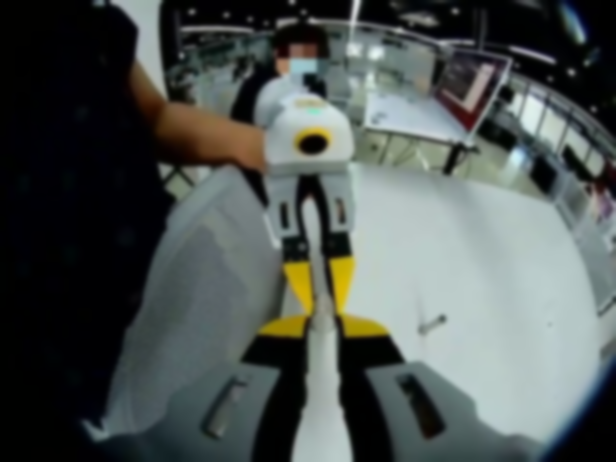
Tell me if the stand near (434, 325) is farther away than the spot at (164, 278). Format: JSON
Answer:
{"result": true}
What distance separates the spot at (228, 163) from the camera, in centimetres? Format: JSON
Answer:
{"result_cm": 25.0}
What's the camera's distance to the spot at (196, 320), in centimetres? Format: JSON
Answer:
{"result_cm": 17.3}
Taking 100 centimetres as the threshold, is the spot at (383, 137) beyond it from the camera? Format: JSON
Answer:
{"result": true}
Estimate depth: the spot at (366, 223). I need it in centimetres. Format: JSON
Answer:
{"result_cm": 37.5}
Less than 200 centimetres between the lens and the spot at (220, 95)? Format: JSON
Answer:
{"result": true}
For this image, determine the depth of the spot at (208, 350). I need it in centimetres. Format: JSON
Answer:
{"result_cm": 17.3}
